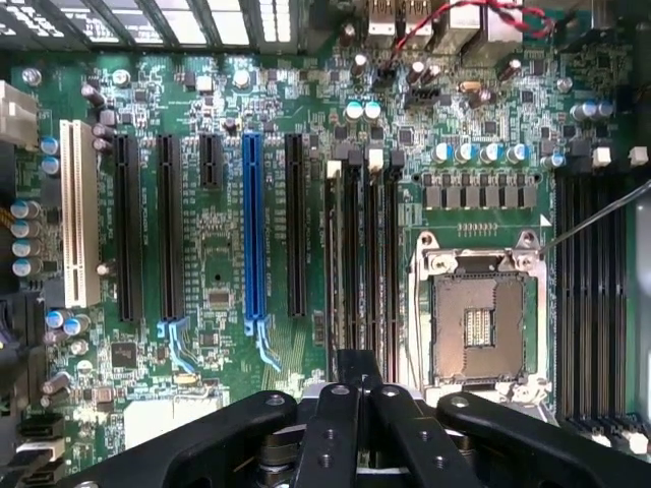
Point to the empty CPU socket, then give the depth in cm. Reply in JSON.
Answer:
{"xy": [478, 325], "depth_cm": 21.1}

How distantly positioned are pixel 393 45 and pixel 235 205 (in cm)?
11.5

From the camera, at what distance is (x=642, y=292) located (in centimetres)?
21.6

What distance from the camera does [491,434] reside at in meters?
0.094

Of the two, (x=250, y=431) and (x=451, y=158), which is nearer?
(x=250, y=431)

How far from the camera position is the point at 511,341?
0.212 meters

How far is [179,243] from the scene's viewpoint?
0.643 feet

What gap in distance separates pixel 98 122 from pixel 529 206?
0.221m

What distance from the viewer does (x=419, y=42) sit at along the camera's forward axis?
0.651 feet

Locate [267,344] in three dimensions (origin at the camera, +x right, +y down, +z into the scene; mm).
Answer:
(-28, 46, 191)

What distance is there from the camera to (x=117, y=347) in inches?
7.78

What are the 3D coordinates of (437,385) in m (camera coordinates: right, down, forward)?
(0.059, 0.072, 0.209)

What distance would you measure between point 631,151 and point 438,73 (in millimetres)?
107

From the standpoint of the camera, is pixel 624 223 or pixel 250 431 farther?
pixel 624 223

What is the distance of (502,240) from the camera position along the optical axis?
0.697ft

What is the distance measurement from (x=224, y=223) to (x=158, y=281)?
4.4cm

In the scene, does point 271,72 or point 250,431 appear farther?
point 271,72

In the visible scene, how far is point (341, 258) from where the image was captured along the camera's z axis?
204mm
